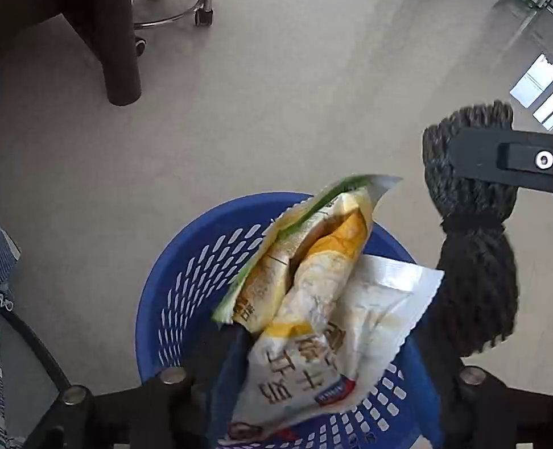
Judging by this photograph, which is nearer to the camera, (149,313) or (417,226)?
(149,313)

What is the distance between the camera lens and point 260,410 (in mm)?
102

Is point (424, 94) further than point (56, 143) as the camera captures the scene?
Yes

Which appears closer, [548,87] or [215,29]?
[215,29]

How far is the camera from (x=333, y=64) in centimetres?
83.0

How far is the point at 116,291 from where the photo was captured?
0.472m

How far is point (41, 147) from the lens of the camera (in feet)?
1.771

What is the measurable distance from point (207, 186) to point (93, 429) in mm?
537

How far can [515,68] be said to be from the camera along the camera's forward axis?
122.1 cm

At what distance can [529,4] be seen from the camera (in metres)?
2.295

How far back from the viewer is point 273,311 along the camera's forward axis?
100mm

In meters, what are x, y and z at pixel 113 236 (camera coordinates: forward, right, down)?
(0.506, -0.257, 0.020)

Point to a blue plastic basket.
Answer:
(169,306)

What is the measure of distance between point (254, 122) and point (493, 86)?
3.200 feet

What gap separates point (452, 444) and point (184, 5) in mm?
1037

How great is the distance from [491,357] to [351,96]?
0.662 m

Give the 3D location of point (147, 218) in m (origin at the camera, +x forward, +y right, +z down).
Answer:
(0.533, -0.208, -0.008)

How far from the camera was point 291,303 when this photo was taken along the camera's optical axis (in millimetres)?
96
